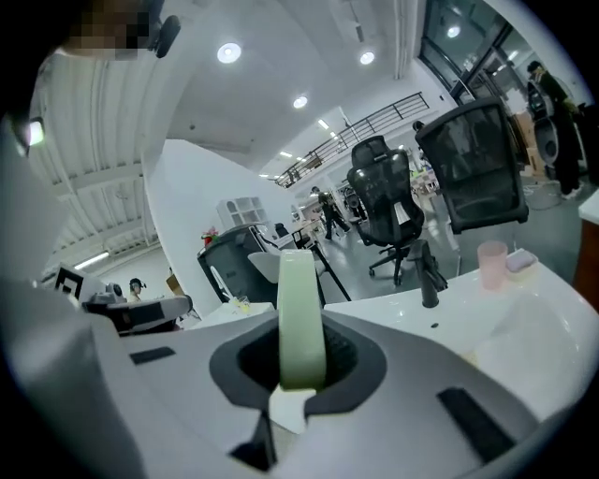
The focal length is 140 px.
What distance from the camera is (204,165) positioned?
249.6cm

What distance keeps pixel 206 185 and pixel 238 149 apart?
15.812 feet

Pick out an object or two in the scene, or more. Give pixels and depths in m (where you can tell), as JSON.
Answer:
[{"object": "sink", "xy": [525, 308]}, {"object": "dish", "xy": [300, 308], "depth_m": 0.076}]

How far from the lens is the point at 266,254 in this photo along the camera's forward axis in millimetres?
877

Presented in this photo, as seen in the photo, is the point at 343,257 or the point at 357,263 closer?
the point at 357,263

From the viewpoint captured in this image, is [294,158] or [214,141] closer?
[214,141]

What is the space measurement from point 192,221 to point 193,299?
60.86 inches

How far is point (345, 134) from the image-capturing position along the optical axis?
16.147ft

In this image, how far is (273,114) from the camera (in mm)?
4556

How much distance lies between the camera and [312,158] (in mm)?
6007

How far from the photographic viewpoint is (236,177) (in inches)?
122.18

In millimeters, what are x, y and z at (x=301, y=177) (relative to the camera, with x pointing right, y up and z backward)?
(-46, 2823, -6183)

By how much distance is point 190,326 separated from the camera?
1136 mm

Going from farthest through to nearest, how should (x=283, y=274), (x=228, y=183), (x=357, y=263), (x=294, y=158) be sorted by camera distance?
(x=294, y=158) > (x=228, y=183) > (x=357, y=263) > (x=283, y=274)

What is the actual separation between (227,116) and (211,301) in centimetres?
602.1

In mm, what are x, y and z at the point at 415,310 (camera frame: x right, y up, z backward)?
(303, -193, -299)

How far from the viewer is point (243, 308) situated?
0.732 meters

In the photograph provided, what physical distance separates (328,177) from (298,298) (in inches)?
250.10
